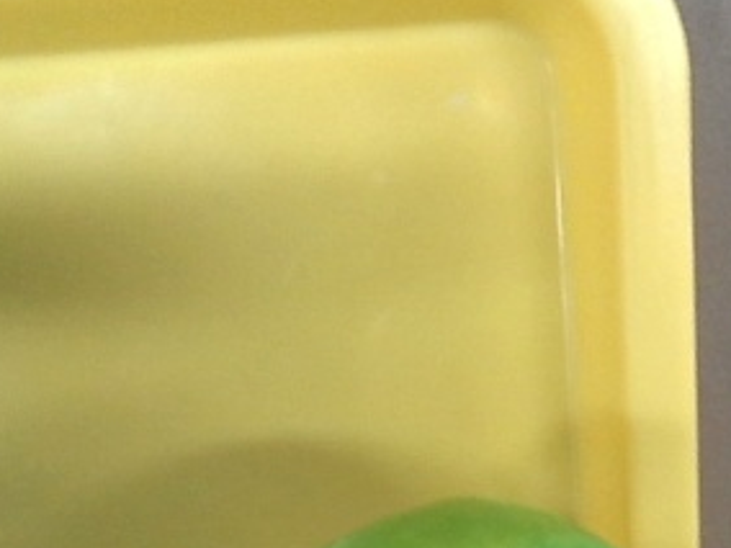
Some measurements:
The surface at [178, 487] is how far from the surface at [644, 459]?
Around 11.0 centimetres.

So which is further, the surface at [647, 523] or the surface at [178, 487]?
The surface at [178, 487].

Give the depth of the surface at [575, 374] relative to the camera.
Around 21.4 centimetres.

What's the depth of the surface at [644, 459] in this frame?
Around 19.3 centimetres.

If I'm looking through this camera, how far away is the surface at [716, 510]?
Around 22.6 centimetres.

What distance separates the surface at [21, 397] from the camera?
Around 23.9 centimetres.

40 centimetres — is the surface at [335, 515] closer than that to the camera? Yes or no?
Yes.

